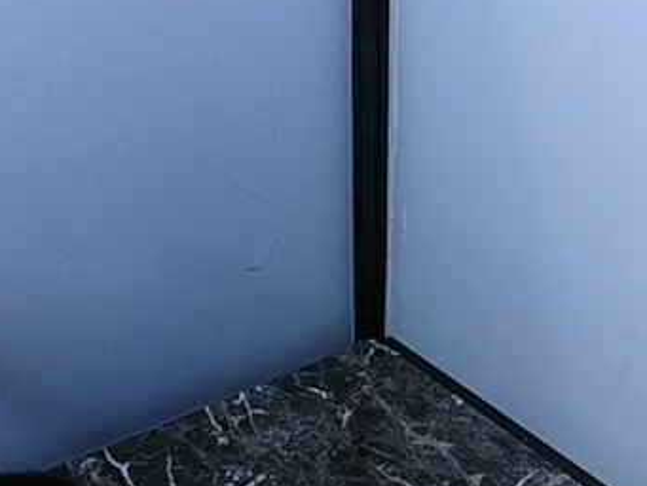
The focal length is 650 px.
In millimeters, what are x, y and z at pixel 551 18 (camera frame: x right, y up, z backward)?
(187, 193, -504)

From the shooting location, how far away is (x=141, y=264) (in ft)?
2.10

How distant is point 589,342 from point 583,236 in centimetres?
9.8

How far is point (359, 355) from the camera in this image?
75.4 cm

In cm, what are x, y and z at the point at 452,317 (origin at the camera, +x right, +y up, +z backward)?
(14.2, -8.2, -70.5)

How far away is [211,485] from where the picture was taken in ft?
1.85

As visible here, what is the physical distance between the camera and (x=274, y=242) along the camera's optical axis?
0.73m

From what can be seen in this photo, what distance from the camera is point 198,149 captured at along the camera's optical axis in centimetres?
63.7

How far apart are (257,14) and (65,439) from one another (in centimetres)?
48.5

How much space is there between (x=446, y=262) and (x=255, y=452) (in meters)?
0.28

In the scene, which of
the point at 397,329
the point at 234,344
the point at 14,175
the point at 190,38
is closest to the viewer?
the point at 14,175

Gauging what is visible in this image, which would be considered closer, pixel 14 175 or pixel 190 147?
pixel 14 175

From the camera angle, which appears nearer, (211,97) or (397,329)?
(211,97)

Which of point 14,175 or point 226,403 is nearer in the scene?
point 14,175

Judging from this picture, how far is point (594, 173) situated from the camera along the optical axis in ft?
1.66

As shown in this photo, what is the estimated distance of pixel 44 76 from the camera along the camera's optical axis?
524 millimetres

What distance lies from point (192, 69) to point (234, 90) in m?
0.05

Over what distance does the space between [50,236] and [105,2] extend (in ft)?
0.71

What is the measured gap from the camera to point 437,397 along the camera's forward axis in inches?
26.52

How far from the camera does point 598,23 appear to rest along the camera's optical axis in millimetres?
466

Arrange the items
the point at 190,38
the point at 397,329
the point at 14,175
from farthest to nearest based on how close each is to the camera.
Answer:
the point at 397,329, the point at 190,38, the point at 14,175

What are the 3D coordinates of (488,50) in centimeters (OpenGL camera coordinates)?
(14.9, 18.0, -57.2)

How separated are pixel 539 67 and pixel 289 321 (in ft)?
1.37
